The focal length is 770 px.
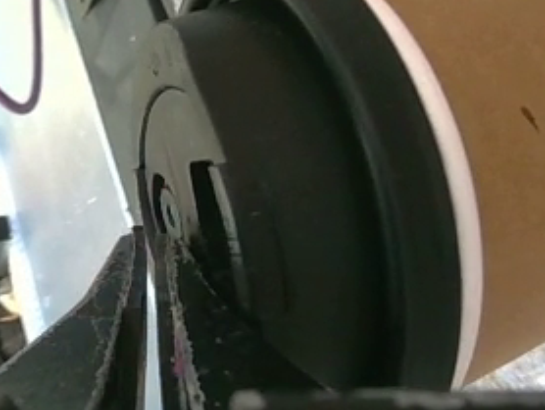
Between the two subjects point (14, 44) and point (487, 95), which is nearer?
point (487, 95)

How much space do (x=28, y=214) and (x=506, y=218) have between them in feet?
2.258

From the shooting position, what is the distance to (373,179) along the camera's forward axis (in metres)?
0.103

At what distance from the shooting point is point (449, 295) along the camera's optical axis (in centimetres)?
10.6

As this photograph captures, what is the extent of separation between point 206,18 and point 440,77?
0.038 metres

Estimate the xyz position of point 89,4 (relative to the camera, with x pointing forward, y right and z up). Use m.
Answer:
(0.456, -0.112, 0.123)

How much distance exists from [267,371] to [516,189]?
0.047 metres

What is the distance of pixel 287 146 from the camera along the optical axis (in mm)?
105

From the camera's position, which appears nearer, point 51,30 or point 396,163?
point 396,163

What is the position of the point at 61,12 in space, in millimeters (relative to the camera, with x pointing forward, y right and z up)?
(532, -151, 139)

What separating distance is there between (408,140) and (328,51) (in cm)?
1.6

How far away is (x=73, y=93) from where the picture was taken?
543 mm

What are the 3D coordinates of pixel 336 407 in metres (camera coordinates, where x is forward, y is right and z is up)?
(0.041, 0.003, -0.010)

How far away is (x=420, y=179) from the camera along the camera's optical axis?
104mm

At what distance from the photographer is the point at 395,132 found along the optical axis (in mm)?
103

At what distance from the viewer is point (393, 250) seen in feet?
0.338

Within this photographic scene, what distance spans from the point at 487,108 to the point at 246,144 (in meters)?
0.034

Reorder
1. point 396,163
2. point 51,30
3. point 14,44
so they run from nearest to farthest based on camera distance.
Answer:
point 396,163, point 51,30, point 14,44

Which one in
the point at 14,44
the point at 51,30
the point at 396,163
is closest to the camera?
the point at 396,163

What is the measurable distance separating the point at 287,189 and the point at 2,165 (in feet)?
2.543

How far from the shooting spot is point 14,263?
2.840 ft

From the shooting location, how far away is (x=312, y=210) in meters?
0.103
